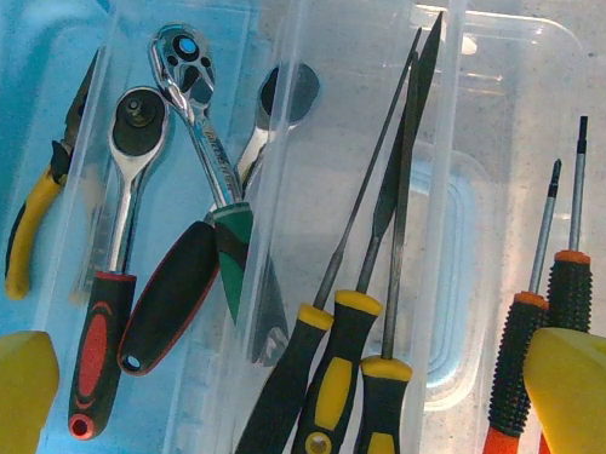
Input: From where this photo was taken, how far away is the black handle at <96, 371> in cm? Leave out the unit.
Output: 19.0
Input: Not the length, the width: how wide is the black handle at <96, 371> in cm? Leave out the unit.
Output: 1.6
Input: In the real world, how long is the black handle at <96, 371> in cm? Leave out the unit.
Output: 6.7
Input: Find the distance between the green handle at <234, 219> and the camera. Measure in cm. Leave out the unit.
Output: 19.1
